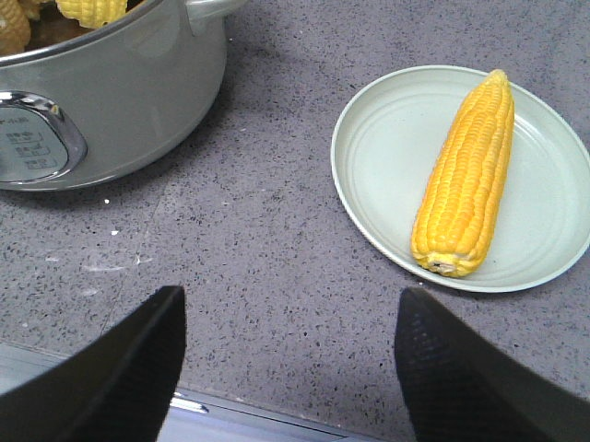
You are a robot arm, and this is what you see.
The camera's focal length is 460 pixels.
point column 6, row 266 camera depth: 31.1 cm
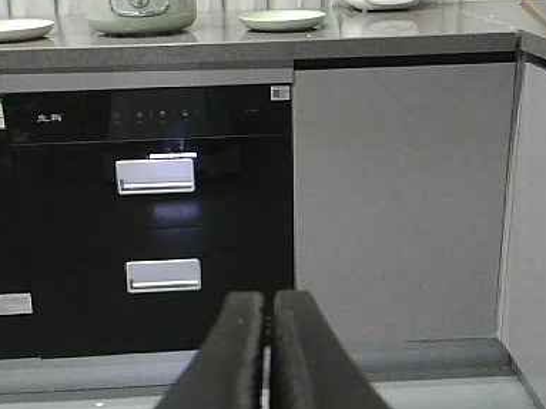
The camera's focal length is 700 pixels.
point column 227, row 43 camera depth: 138.2 cm
